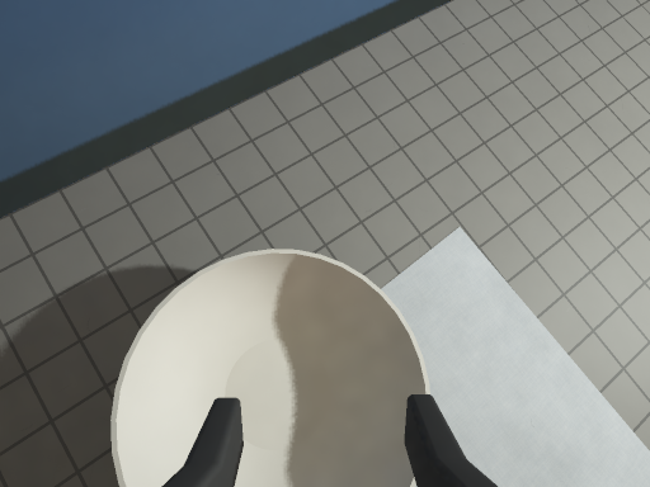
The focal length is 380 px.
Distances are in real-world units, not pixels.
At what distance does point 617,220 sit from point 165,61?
0.48m

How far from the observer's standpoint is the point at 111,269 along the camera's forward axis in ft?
0.98

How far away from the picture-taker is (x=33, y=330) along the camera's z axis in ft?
0.92

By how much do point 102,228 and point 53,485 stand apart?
18.0 centimetres

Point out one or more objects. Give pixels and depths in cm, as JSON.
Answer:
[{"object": "bowl", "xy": [286, 370], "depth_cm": 29.1}]

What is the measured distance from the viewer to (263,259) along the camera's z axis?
263mm

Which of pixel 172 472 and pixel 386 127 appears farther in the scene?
pixel 386 127

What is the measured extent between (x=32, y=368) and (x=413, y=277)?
0.973 feet

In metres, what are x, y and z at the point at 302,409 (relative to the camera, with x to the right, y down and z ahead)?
(-0.017, 0.123, 0.285)

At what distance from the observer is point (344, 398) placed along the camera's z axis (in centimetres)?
28.9

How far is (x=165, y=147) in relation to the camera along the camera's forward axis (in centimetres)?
33.3

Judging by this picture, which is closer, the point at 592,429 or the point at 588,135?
the point at 592,429

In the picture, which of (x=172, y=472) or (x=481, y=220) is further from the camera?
(x=481, y=220)

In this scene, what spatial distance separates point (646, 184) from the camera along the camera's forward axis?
0.39 meters

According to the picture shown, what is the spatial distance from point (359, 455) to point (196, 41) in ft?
1.33

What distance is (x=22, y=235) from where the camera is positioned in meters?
0.30

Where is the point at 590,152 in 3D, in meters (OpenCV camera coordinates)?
(0.275, -0.094, 0.396)

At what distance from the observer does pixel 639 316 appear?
0.35 metres
